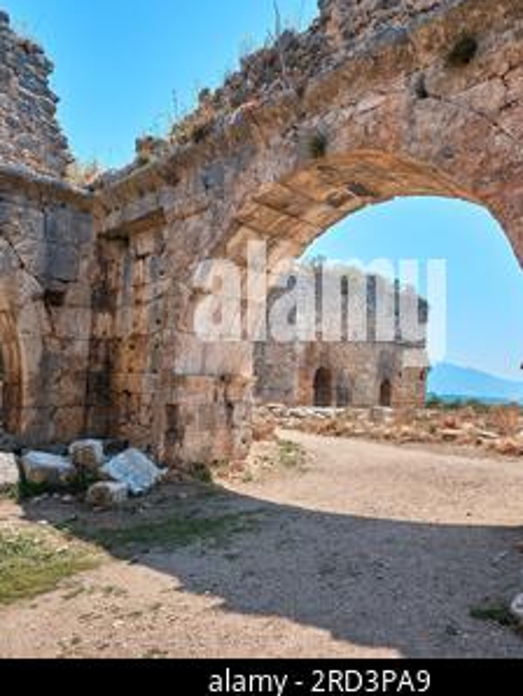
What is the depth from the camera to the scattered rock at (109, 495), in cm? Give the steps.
Edges: (85, 494), (128, 494)
Actual span across the line of sight ≈ 36.3 cm
Span in pixels = 128 − 85 = 43 px
Focal length ≈ 550 px
Depth = focal length × actual span / span in pixels = 550 × 36.3 / 43 = 464.3 cm
